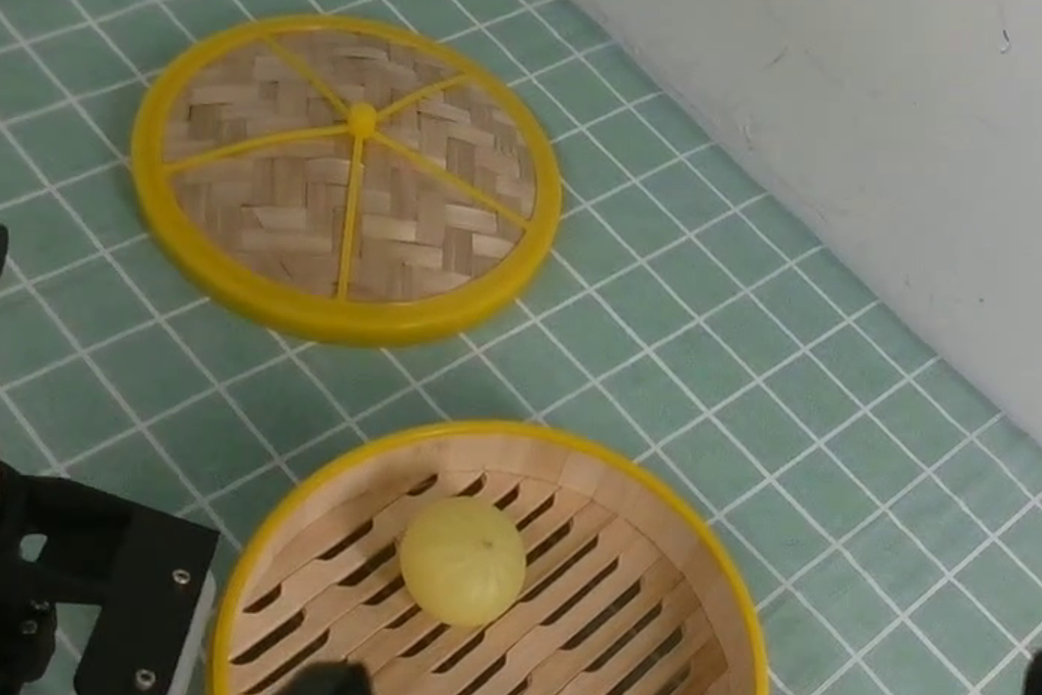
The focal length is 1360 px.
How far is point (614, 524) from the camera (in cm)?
63.7
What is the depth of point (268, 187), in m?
0.705
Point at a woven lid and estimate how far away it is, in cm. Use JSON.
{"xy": [342, 158], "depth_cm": 71.9}
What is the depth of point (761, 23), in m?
0.789
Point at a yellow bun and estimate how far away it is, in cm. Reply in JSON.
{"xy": [462, 546], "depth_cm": 57.2}
